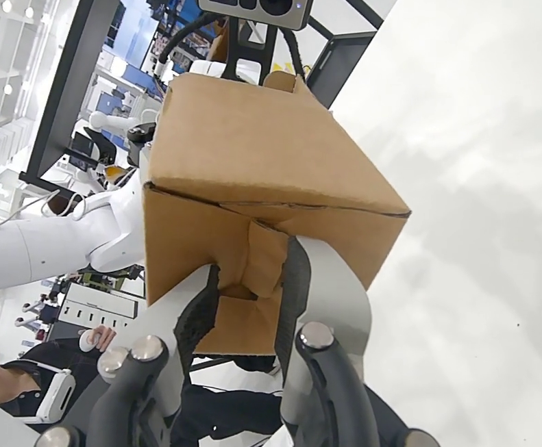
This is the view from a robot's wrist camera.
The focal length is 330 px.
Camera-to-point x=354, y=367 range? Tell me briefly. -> It's about 7.6 cm away.
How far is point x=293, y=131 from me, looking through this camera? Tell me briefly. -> Roughly 13.8 cm.
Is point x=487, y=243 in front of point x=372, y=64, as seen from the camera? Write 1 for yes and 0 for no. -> 1
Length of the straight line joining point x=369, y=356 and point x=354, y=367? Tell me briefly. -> Looks like 29.8 cm.
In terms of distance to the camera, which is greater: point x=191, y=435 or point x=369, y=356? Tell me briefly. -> Point x=191, y=435, I'd say.
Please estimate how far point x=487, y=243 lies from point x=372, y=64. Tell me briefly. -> Close to 35.9 cm.
